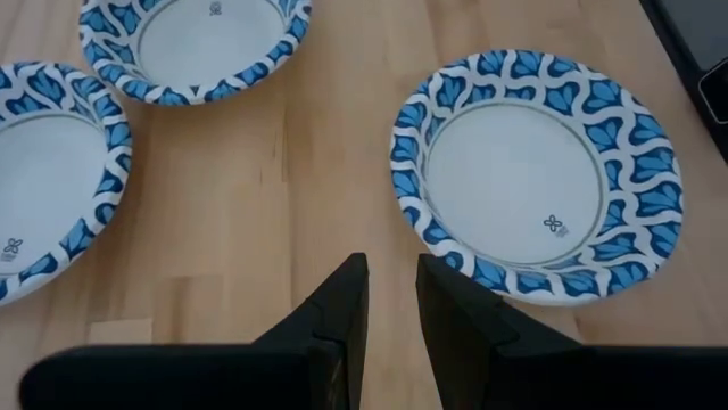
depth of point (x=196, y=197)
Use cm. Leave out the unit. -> 28.0
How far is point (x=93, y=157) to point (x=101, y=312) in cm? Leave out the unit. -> 11.9
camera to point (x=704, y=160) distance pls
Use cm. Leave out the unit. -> 28.3
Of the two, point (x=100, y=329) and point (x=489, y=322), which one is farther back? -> point (x=100, y=329)
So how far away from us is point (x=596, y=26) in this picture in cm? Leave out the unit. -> 33.6
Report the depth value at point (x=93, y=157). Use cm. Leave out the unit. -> 28.1
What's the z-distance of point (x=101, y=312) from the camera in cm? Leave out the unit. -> 24.8
